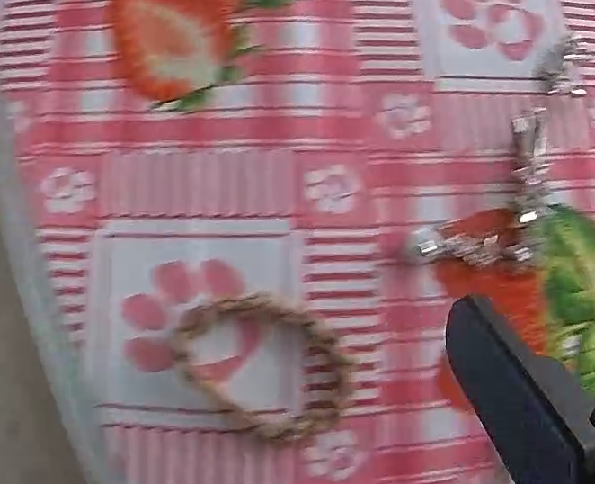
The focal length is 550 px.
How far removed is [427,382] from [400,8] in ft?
0.48

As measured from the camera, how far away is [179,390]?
183mm

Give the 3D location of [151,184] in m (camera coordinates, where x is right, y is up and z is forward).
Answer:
(-0.052, 0.020, 0.194)

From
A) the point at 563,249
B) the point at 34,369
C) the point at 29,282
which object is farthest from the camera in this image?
the point at 563,249

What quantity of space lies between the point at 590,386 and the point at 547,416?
143 millimetres

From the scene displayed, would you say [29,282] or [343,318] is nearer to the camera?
[29,282]

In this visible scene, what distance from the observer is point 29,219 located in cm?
17.9

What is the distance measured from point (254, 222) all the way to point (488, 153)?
0.09m

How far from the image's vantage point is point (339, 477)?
7.18 inches

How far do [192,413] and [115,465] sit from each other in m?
0.03

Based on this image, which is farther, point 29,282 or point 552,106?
point 552,106

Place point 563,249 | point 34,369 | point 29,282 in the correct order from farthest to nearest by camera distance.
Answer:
point 563,249 → point 34,369 → point 29,282

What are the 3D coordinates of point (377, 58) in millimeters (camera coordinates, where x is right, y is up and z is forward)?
(33, 71, 209)

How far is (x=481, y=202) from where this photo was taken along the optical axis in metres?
0.20

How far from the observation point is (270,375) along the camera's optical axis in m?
0.19

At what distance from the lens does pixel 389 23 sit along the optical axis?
21.2 centimetres

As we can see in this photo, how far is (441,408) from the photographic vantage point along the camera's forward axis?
18.9 cm

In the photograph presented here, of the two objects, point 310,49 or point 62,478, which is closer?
point 62,478

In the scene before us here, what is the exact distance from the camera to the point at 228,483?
0.588ft

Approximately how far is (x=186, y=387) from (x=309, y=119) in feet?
0.35

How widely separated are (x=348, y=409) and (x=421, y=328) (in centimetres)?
3.7

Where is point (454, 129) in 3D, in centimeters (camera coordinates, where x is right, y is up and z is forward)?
(6.2, 4.1, 20.6)

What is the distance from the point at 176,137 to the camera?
0.647ft
